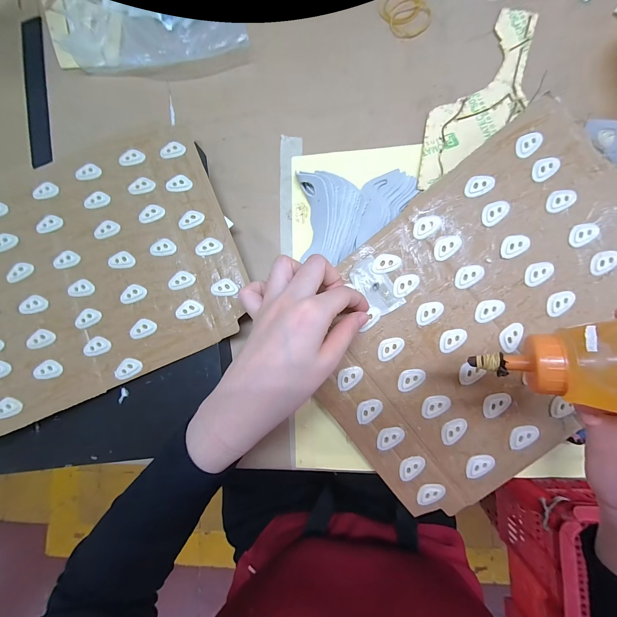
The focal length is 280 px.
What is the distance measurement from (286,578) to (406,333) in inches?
10.23

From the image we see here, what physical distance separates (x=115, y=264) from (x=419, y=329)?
0.288 meters

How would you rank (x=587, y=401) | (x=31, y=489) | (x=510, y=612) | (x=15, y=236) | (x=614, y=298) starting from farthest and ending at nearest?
(x=31, y=489) > (x=510, y=612) > (x=15, y=236) > (x=614, y=298) > (x=587, y=401)

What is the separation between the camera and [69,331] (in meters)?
0.264

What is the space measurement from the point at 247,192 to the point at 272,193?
26 millimetres

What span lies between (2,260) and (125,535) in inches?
10.88

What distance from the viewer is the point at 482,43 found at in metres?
0.285

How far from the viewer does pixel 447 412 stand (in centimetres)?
24.7

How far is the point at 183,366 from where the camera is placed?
265mm

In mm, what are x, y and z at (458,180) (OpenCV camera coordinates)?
(131, -112, 248)

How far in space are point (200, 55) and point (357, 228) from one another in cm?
24.8

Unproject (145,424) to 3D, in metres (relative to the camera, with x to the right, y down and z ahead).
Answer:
(-0.154, 0.110, 0.267)

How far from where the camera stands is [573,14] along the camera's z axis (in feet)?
0.912

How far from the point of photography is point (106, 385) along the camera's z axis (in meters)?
0.260

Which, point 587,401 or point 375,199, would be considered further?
point 375,199

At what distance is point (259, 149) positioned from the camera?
302 millimetres

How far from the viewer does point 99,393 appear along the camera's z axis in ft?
0.853

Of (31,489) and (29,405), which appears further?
(31,489)

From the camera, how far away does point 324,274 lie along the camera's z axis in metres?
0.220

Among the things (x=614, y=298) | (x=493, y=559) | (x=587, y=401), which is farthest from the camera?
(x=493, y=559)

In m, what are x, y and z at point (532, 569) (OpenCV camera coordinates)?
(0.396, 0.461, 0.502)

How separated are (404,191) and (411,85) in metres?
0.118

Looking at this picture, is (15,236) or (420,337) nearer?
(420,337)
